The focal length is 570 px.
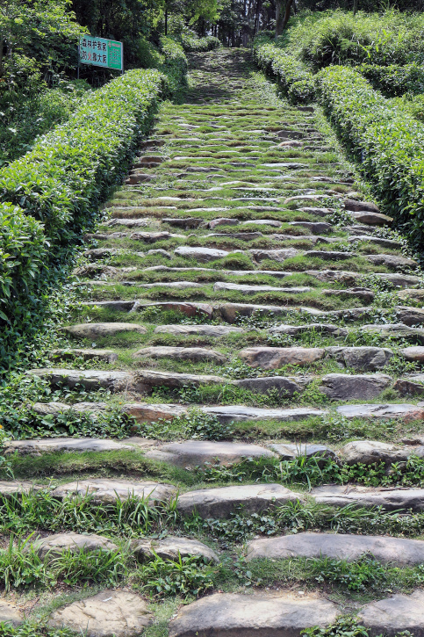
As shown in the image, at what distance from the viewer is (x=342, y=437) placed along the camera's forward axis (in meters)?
3.49

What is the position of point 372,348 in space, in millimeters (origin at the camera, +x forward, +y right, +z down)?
(4305, 1223, 228)

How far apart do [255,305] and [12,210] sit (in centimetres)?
216

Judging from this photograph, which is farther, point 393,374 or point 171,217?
point 171,217

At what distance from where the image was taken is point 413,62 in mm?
11368

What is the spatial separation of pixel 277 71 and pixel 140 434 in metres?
14.0

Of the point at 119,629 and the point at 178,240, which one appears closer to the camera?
the point at 119,629

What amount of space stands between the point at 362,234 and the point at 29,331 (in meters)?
3.84

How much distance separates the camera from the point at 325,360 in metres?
4.26

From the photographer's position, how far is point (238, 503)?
3.01 m

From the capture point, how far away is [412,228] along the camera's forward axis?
20.8 ft

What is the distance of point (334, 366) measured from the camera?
165 inches

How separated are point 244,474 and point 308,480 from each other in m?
0.37

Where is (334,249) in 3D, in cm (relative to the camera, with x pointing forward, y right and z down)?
(610, 131, -72)

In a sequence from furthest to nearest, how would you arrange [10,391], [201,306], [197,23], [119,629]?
1. [197,23]
2. [201,306]
3. [10,391]
4. [119,629]

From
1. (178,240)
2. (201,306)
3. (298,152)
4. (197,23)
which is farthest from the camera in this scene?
(197,23)

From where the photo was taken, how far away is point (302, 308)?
16.2 ft

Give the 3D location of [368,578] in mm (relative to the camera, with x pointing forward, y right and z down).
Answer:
(2568, 724, 1205)

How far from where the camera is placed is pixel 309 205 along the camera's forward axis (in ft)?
23.5

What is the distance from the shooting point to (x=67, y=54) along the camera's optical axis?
1174 centimetres

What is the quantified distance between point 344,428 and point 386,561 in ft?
3.26

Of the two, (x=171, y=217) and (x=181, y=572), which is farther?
(x=171, y=217)

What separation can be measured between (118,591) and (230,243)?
4186 mm
